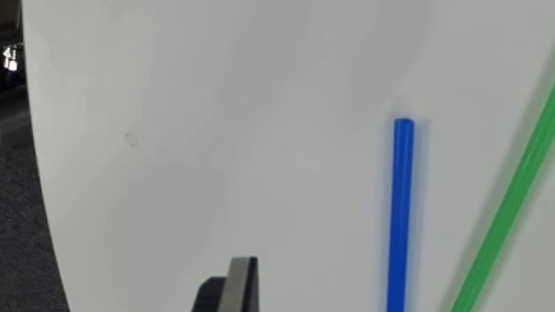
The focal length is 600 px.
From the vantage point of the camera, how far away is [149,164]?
0.31 m

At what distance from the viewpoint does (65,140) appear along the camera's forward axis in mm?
324

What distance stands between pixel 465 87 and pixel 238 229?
5.12 inches

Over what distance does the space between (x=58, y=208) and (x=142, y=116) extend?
8.8cm

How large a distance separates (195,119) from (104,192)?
0.247 feet

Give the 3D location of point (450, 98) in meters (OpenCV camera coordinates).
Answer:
(0.069, -0.022, 0.236)

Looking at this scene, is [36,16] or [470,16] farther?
[36,16]

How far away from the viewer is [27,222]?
1.46m

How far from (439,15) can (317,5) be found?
0.161 feet

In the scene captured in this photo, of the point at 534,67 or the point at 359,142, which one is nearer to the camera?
the point at 534,67

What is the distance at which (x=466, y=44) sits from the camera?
0.749 ft

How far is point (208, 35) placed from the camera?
271mm

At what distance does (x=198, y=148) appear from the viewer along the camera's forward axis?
292 millimetres

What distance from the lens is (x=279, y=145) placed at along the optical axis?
0.900ft

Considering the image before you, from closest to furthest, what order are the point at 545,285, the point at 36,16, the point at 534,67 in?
the point at 534,67 < the point at 545,285 < the point at 36,16

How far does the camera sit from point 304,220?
281mm

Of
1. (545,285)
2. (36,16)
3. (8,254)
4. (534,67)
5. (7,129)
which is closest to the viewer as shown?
(534,67)

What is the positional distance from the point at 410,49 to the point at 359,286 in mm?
113

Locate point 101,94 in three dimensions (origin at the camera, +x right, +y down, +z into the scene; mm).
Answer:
(-87, -30, 305)

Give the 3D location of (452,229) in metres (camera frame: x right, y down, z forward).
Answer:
(0.076, 0.032, 0.252)

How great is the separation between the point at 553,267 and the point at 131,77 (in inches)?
8.25

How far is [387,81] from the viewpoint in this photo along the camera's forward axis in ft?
0.80

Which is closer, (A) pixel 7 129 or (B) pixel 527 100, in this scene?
(B) pixel 527 100
